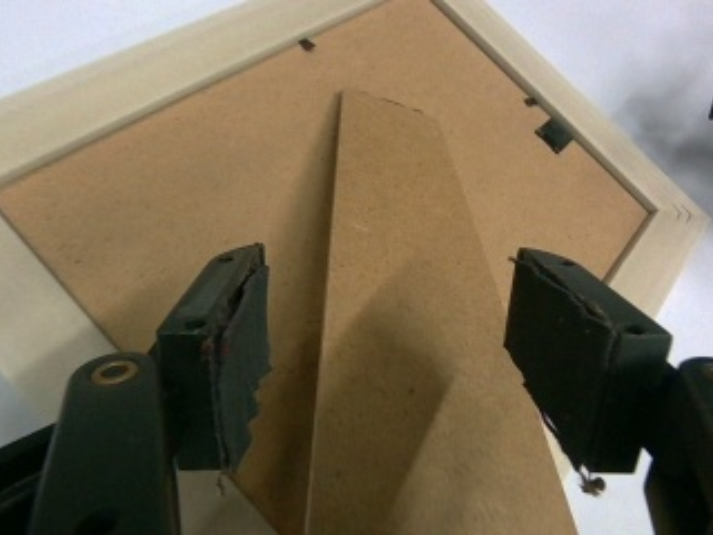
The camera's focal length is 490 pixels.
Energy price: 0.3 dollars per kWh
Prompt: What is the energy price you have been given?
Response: The energy price is 0.3 dollars per kWh.

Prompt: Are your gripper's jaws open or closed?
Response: The gripper's jaws are open.

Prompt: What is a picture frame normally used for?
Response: Holding and displaying pictures

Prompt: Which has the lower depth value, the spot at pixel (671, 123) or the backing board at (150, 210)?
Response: The backing board at (150, 210).

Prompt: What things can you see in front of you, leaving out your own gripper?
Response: A wooden frame, brown boards, a white surface

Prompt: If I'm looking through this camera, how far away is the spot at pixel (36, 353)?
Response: Roughly 11.8 cm.

